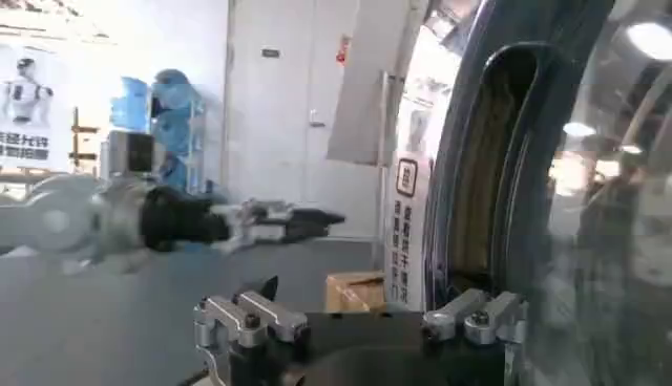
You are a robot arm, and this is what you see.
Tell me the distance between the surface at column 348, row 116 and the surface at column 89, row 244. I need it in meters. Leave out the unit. 1.361
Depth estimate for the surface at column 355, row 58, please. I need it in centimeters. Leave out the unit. 152.7
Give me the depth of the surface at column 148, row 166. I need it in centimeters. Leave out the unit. 37.1
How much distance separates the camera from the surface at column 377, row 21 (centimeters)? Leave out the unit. 150.4
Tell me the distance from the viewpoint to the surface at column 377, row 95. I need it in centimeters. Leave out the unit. 164.5
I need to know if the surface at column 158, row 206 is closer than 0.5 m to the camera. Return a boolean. True
